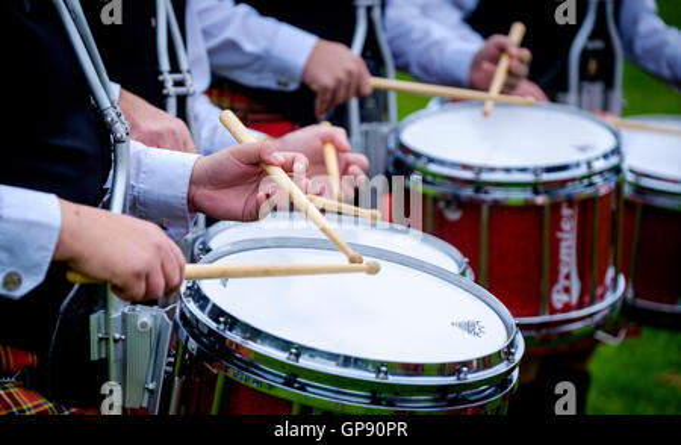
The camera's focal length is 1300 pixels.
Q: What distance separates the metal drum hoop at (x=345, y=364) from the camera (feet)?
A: 4.3
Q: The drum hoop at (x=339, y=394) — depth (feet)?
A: 4.3
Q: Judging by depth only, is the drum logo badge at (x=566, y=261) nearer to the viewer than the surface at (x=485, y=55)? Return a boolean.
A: True
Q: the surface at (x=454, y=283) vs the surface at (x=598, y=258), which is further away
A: surface at (x=598, y=258)
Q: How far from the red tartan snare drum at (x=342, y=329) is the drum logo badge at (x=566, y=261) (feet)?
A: 2.5
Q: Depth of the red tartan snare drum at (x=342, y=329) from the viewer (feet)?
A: 4.6
